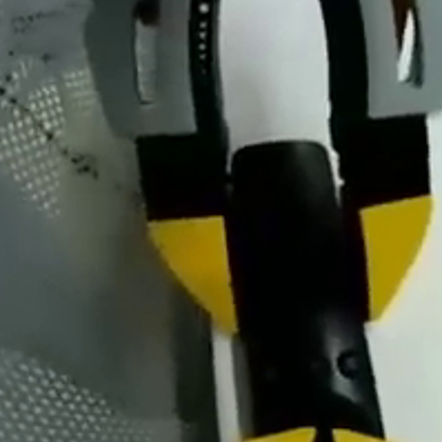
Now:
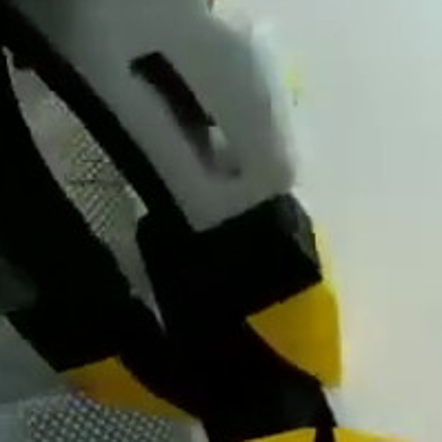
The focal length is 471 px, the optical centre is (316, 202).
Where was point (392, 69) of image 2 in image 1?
[439, 117]
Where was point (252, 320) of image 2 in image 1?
[364, 213]
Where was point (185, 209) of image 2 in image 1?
[369, 97]
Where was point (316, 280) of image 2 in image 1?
[425, 192]
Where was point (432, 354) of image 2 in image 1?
out of view
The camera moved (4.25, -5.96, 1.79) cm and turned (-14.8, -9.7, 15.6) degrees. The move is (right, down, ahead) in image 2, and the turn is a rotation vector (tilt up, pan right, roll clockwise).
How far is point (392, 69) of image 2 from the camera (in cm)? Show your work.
Same point in image 1: (439, 117)
Lens distortion: too large to triangulate
Estimated depth ≈ 15.9 cm
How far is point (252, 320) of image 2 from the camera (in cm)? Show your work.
Same point in image 1: (364, 213)
Lens distortion: small
Without the rotation = (364, 213) rotated by (14.8, 9.7, -15.6) degrees = (433, 63)
Disparity in y = 63 - 320 = -257 px
Pixels from centre = 63 - 202 = -139 px
Depth = (focal length × move down - pixels from centre × move ahead) / disparity = (471 × (-5.96) - (-139) × 1.79) / (-257) = (-2807.16 - (-248.81)) / (-257) = -2558.35 / (-257) = 10.0 cm
